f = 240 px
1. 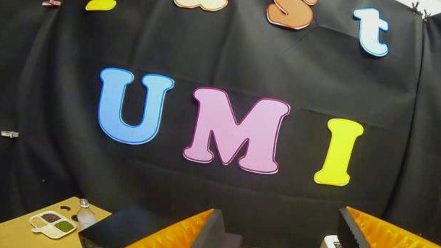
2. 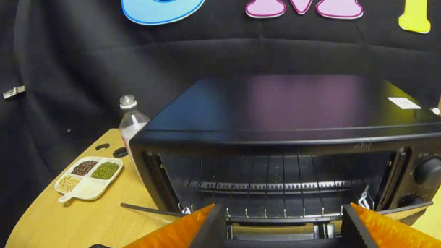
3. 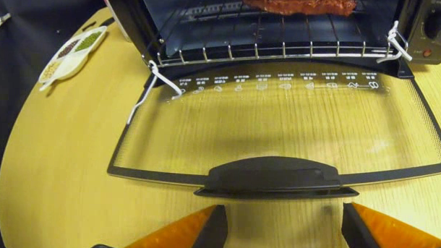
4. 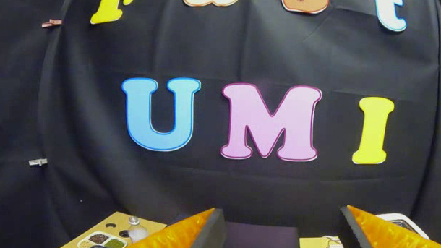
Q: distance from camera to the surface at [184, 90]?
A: around 86 cm
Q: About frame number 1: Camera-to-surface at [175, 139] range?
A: around 86 cm
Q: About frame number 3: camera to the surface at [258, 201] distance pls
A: around 17 cm
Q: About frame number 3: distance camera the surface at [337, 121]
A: around 19 cm
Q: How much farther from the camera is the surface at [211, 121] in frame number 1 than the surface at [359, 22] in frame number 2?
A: 28 cm
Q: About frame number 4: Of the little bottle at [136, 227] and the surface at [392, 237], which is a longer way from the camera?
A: the little bottle at [136, 227]
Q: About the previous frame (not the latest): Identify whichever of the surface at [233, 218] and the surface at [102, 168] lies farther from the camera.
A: the surface at [102, 168]
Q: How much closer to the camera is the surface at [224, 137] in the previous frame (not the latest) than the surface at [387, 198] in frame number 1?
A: 59 cm
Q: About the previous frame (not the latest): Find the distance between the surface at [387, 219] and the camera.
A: around 10 cm
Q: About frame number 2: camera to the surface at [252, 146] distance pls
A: around 19 cm
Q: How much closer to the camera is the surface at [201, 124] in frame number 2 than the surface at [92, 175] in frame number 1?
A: 66 cm
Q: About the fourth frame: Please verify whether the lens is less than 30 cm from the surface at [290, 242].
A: no
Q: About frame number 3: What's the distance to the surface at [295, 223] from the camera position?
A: around 15 cm
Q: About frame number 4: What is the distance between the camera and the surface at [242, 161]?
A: around 85 cm
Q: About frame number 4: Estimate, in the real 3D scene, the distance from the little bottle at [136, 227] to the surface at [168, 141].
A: around 40 cm
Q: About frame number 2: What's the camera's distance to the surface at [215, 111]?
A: around 26 cm
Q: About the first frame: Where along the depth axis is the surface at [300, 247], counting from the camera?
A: around 82 cm
